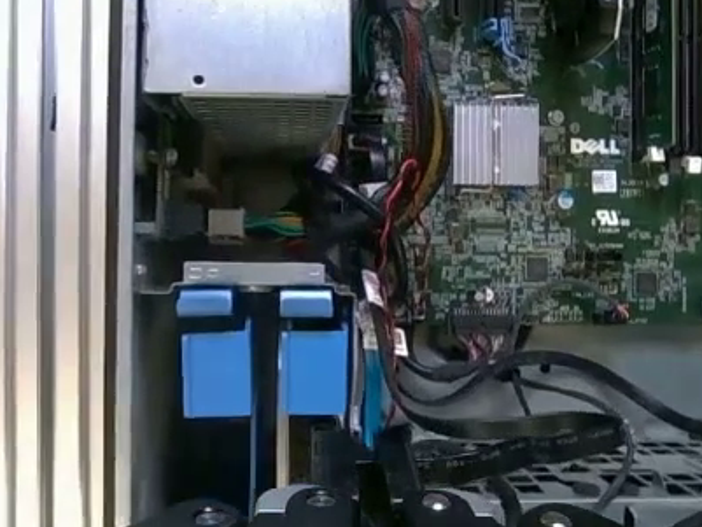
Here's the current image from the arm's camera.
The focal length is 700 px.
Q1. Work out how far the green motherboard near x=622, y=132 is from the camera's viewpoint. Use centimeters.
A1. 37.1 cm

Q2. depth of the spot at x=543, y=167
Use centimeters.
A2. 36.8 cm

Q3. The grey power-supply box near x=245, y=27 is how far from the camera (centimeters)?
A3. 20.5 cm

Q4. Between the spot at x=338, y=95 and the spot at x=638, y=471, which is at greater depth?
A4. the spot at x=638, y=471

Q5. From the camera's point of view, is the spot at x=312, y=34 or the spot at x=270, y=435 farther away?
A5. the spot at x=270, y=435

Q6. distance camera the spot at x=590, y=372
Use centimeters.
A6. 38.2 cm

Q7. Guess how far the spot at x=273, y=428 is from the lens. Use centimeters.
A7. 23.6 cm

